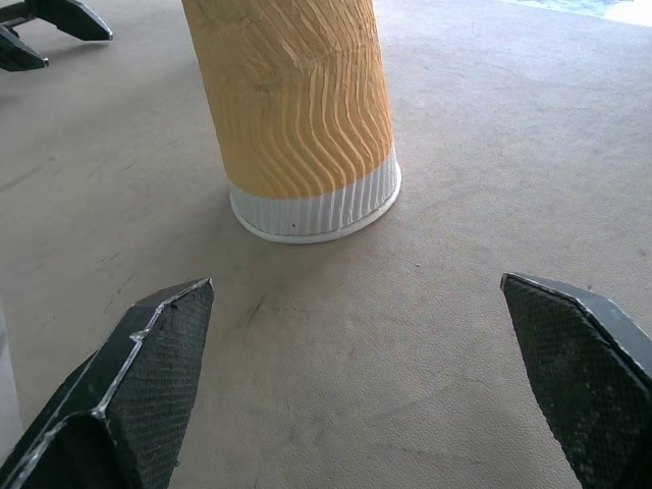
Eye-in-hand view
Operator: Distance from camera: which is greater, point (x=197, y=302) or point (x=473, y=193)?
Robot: Point (x=473, y=193).
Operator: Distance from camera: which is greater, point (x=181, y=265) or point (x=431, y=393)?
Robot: Point (x=181, y=265).
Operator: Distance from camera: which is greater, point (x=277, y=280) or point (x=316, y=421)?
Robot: Point (x=277, y=280).
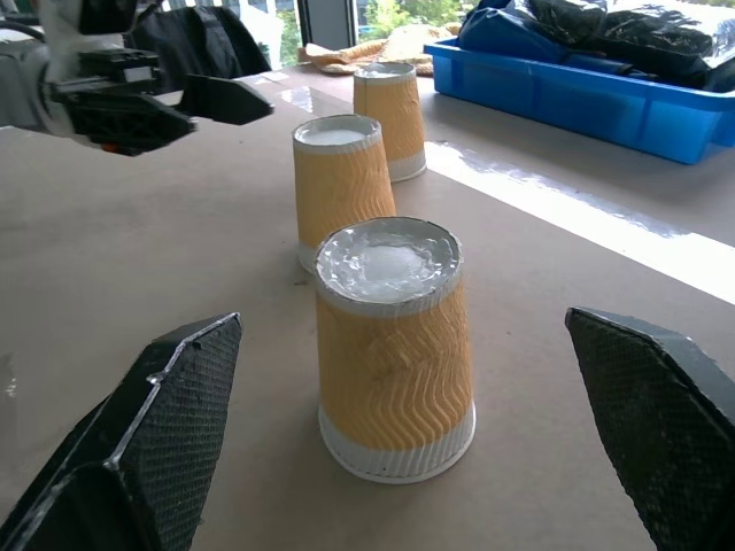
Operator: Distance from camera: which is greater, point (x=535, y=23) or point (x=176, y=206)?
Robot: Point (x=535, y=23).
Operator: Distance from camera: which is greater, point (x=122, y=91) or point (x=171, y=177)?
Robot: Point (x=171, y=177).
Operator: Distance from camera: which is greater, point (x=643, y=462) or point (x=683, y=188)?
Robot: Point (x=683, y=188).
